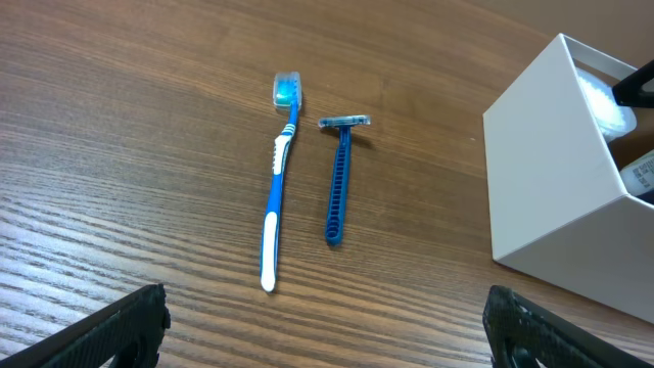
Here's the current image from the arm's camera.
> Is the end effector offset to the left relative to the blue-and-white toothbrush at 287,90?
No.
> which one's farther from the fingertips, the white tube at 637,174 or the blue disposable razor at 343,123?
The white tube.
> With the white tube at 637,174 as the fixed target, is the blue-and-white toothbrush at 287,90 moved down or up in the image?
Down.
